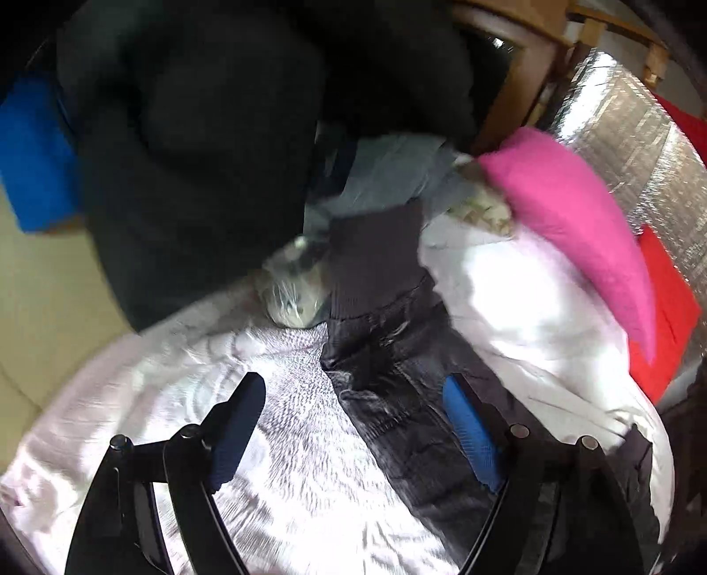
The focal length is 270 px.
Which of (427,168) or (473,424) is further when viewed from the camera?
(427,168)

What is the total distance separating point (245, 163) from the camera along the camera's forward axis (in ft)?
0.38

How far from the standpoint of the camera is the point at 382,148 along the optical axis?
0.22 m

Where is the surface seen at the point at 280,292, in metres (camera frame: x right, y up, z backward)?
(-0.062, 0.011, -0.229)

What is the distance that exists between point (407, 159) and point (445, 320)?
16.1 centimetres

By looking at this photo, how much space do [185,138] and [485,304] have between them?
336mm

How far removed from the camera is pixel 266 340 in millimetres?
216

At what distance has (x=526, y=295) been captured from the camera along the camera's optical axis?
11.63 inches

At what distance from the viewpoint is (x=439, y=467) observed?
163mm

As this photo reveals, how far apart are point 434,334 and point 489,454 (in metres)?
0.18

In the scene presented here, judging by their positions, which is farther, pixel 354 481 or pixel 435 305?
pixel 435 305

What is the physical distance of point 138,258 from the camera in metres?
0.10

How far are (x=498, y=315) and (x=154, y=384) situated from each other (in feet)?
1.22

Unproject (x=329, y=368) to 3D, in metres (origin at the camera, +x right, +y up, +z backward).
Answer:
(-0.018, -0.051, -0.211)

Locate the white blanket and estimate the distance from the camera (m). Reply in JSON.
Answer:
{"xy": [287, 465], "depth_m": 0.165}

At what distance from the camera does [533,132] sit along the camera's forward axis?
248 millimetres

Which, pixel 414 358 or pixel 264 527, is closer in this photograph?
pixel 264 527

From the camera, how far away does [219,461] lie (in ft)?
0.21
